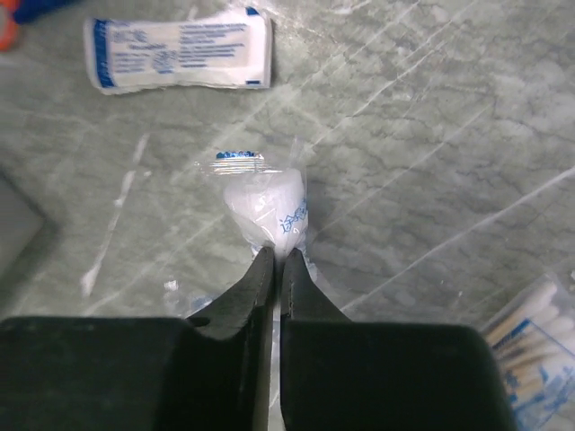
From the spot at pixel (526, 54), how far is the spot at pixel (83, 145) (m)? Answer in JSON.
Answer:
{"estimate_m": 0.209}
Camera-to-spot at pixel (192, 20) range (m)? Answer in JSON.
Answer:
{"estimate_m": 0.157}
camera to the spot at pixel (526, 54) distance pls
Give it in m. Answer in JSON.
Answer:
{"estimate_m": 0.139}
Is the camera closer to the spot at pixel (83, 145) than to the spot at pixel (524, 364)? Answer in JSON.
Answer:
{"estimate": false}
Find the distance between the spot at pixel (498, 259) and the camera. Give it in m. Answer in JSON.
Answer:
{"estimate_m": 0.161}
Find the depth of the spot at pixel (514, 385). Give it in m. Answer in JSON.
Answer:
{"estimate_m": 0.156}
